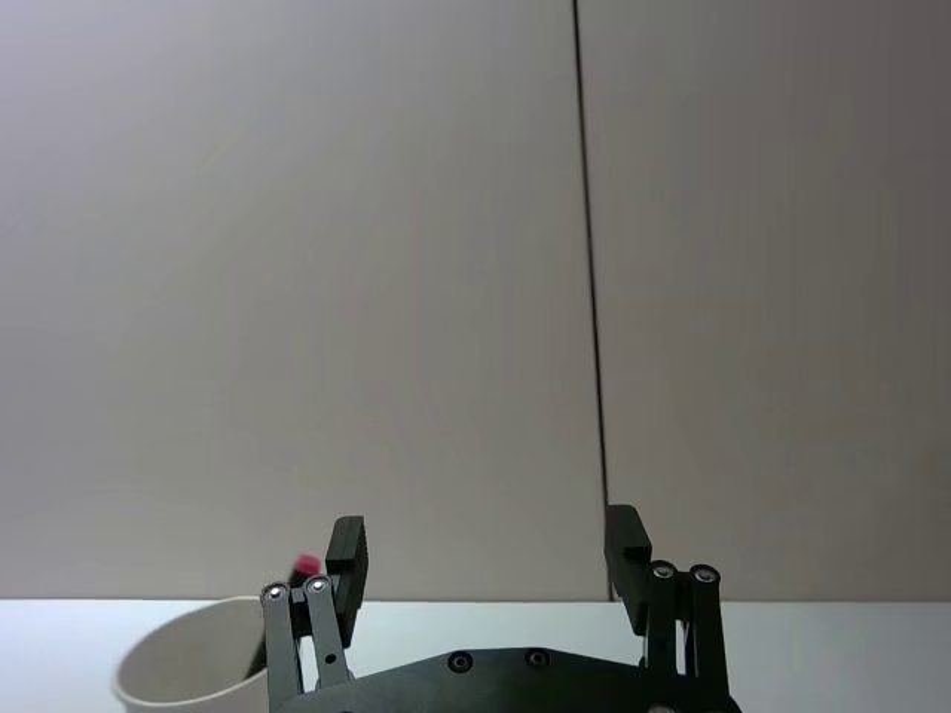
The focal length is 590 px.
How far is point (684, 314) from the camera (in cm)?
44.6
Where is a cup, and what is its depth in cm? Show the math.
Pixel: (186, 667)
Endpoints: (127, 655), (253, 655)
Span in the image = 253 − 127 = 126 px
Physical span ≈ 6.4 cm
Distance = focal length × physical span / span in the image = 590 × 6.4 / 126 = 30.0 cm
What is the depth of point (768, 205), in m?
0.420
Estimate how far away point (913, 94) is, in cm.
39.0
